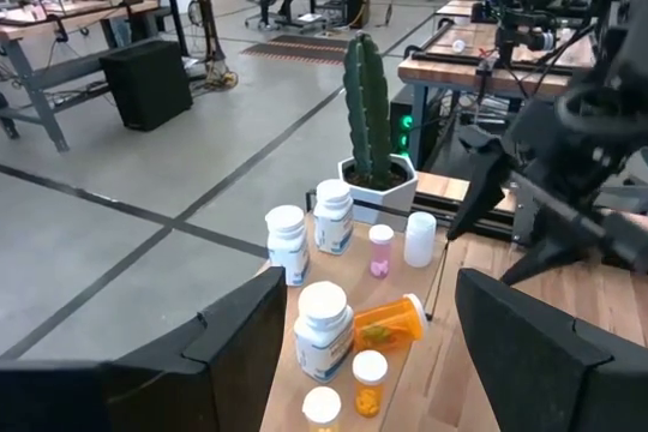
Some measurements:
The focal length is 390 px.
Query: Is the orange medicine bottle seen at column 388, row 325 out of reach for the gripper fingertips if they can only go 50 cm in a straight line? Write 1 for yes and 0 for no.
Result: 0
Query: For the orange medicine bottle seen at column 388, row 325, the stationary target, which direction must the white bottle seen at column 285, row 217 be moved horizontally in the image?
Result: right
Query: From the camera's view, is the white cap seen at column 322, row 406 to the left of my hand? Write 1 for yes and 0 for no.
Result: 1
